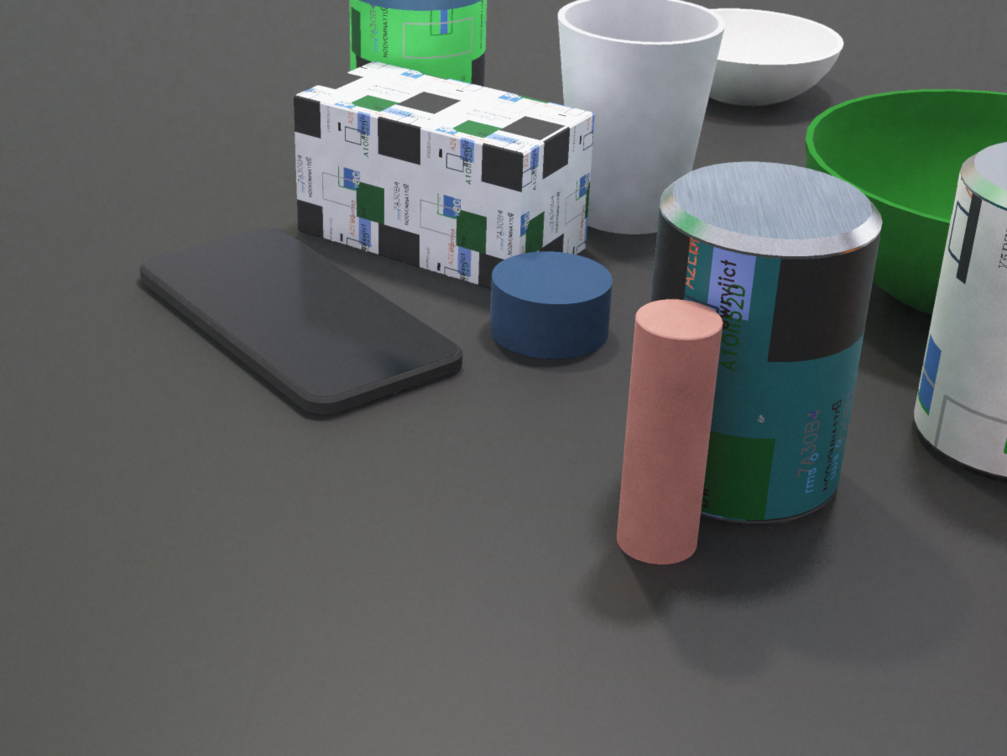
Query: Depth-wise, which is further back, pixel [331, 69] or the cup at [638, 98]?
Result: pixel [331, 69]
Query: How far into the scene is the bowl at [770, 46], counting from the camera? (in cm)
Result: 97.4
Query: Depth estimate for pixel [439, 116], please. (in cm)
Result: 69.5
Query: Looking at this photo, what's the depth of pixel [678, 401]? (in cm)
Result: 49.0
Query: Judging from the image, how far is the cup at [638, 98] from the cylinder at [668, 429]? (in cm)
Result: 26.4
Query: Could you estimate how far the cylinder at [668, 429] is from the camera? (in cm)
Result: 49.5
